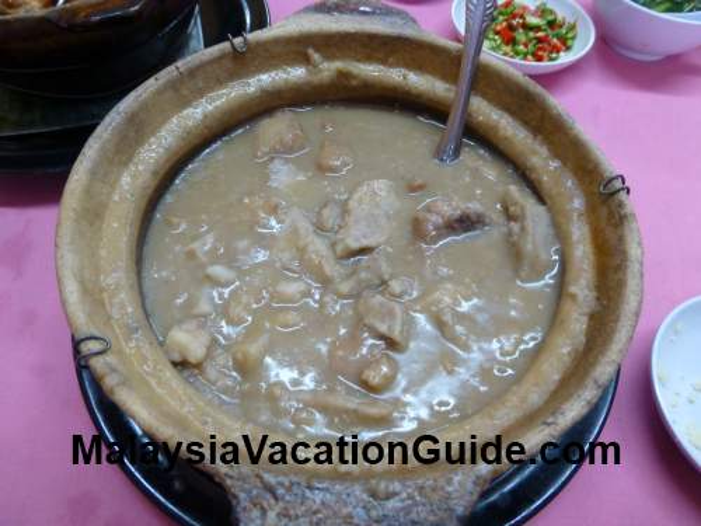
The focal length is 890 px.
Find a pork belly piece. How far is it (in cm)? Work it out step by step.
Pixel: (529, 234)
Opposite edges: (518, 188), (540, 279)
Size in the image = √((540 - 518)² + (279 - 188)²) = 94 px
Real size ≈ 4.0 cm
Distance from the camera = focal length · real size / size in the image = 890 · 4.0 / 94 = 37.9 cm
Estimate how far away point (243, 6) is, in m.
0.47
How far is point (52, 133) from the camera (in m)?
0.41
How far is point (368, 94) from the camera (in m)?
0.42
